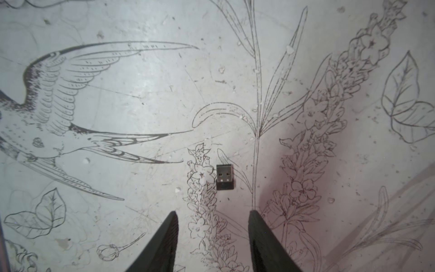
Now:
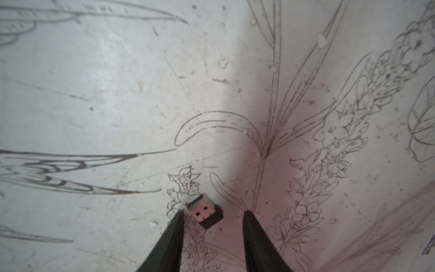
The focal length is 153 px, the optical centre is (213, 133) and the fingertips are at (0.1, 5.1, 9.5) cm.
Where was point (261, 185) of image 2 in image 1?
[258, 161]
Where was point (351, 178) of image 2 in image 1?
[339, 157]
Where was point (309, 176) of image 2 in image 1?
[299, 154]
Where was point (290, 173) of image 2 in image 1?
[281, 151]
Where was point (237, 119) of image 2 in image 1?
[234, 107]
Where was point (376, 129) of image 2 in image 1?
[352, 113]
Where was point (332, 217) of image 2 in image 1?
[329, 196]
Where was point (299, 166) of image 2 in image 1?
[288, 145]
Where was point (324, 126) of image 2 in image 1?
[304, 111]
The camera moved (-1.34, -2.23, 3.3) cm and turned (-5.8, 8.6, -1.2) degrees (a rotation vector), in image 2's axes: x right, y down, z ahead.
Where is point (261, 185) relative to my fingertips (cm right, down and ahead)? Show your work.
Match in image 1: (258, 161)
Lens distortion: small
With the camera's turn undone = (258, 161) rotated by (5.8, -8.6, 1.2) degrees = (233, 145)
Parallax in y = 145 - 185 = -40 px
Pixels from centre = 145 - 133 = 12 px
Depth = (focal length * move down - pixels from centre * move ahead) / parallax = (153 * (-2.23) - 12 * 3.3) / (-40) = (-341.19 - 39.6) / (-40) = -380.79 / (-40) = 9.5 cm
Right of the camera: about 3.0 cm
Down from the camera: about 3.0 cm
From the fingertips = (right, down, depth) - fingertips = (3.0, 3.0, 9.5) - (0.1, 5.1, 9.5) = (2.9, -2.1, 0.0) cm
Between the fingers? no
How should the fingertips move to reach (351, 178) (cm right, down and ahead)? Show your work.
Match in image 1: (339, 157)
Lens distortion: small
With the camera's turn undone = (339, 157) rotated by (5.8, -8.6, 1.2) degrees = (303, 142)
Parallax in x = 303 - 351 = -48 px
Pixels from centre = 303 - 213 = 90 px
Depth = (focal length * move right - pixels from centre * move ahead) / parallax = (153 * (-1.34) - 90 * 3.3) / (-48) = (-205.02 - 297) / (-48) = -502.02 / (-48) = 10.5 cm
Right of the camera: about 9.5 cm
Down from the camera: about 2.9 cm
From the fingertips = (right, down, depth) - fingertips = (9.5, 2.9, 10.5) - (0.1, 5.1, 9.5) = (9.4, -2.2, 1.0) cm
Between the fingers? no
